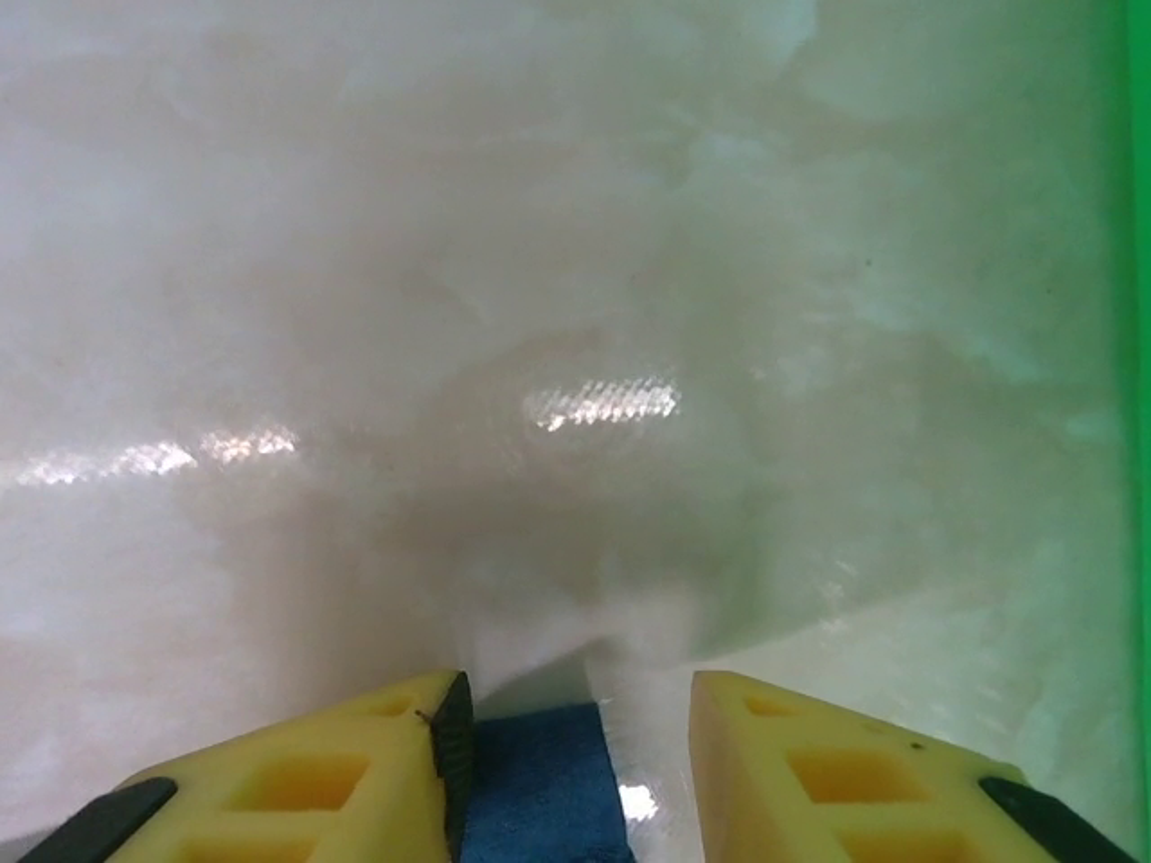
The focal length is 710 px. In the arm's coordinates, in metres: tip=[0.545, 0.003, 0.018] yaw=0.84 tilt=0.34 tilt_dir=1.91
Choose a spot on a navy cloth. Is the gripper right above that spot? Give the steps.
Navy cloth: at (545, 795)
Where the gripper would land: (573, 685)
Error right in the picture: about -0.005 m
Error up in the picture: about -0.014 m
Picture right, in the arm's axes = (cos(yaw), sin(yaw)) = (cos(0.84), sin(0.84)) = (0.667, 0.745)
Picture up, in the arm's axes = (-sin(yaw), cos(yaw)) = (-0.745, 0.667)
Move = error right * picture right + error up * picture up = -0.005 * (0.667, 0.745) + (-0.014) * (-0.745, 0.667) = (0.007, -0.013) m
Target = tip + move = (0.545, 0.003) + (0.007, -0.013) = (0.552, -0.010) m
Length of the move = sqrt(0.007^2 + (-0.013)^2) = 0.015 m
Lined up (within 0.02 m)? 0.015 < 0.02, so yes
